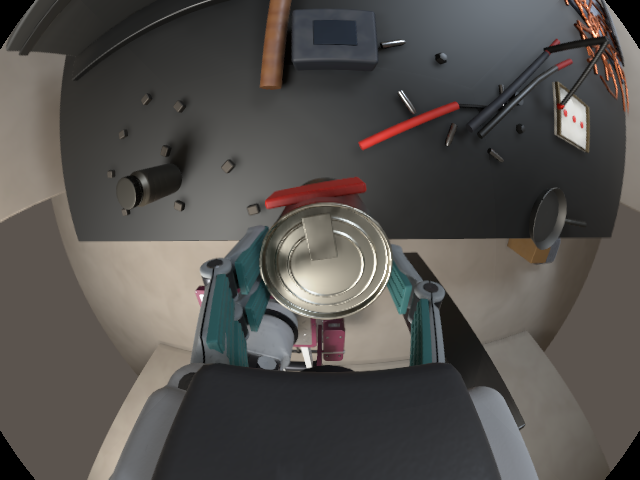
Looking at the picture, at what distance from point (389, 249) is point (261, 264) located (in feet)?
0.220

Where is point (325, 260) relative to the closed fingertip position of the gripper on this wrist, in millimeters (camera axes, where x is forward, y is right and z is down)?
(-13, -1, -6)

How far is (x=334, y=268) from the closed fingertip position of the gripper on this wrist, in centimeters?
1.2

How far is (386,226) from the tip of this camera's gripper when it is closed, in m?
0.399

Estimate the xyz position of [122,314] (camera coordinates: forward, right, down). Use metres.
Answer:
(1.758, -2.255, 0.851)

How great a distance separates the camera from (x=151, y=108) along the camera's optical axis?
0.380 meters

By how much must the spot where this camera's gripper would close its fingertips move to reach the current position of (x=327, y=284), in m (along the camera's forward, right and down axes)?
(-0.007, 0.001, 0.008)

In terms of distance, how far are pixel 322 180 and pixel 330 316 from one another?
0.339ft

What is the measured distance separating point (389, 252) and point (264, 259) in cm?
6.6

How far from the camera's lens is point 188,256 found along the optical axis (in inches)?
55.70

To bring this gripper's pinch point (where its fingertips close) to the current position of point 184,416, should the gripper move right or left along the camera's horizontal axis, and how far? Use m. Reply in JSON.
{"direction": "left", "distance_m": 0.016}

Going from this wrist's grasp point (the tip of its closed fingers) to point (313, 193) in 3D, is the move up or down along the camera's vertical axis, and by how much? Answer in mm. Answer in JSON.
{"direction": "up", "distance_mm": 42}

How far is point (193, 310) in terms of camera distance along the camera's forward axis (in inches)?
63.99

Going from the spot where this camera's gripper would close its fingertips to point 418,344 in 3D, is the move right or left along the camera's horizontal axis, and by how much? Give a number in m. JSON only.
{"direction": "right", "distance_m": 0.031}

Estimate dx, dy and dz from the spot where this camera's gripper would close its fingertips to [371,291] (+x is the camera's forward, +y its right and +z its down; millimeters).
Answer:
(-6, 27, 13)

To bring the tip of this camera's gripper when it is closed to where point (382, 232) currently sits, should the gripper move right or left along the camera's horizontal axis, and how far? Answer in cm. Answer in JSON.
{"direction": "right", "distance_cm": 2.7}

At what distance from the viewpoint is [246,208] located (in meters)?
0.487

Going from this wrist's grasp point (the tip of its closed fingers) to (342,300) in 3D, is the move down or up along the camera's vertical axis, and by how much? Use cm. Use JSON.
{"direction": "down", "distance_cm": 1.9}

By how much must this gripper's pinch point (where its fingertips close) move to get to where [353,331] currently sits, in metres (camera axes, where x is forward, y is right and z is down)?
(1.525, 0.261, 0.704)

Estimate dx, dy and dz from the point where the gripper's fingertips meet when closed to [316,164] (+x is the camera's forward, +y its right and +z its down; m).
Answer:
(0.315, -0.011, -0.174)
